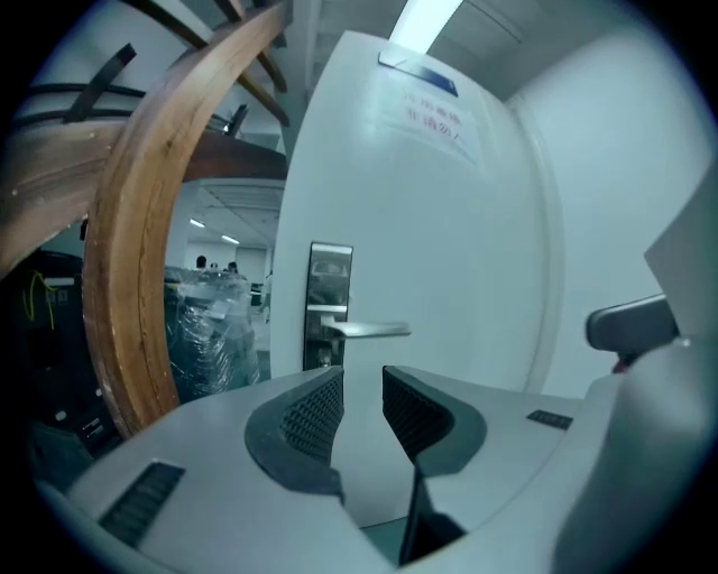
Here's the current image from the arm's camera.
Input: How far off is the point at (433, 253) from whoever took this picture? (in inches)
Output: 12.3 inches, roughly.
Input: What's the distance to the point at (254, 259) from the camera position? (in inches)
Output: About 178.8 inches from the camera.
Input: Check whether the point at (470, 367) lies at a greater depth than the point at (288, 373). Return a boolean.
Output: True
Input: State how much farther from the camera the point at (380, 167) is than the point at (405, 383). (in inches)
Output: 7.7 inches more distance.
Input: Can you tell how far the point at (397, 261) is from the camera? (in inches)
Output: Estimated at 11.5 inches.
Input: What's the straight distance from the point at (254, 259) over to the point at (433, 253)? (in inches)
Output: Somewhere around 213.8 inches.
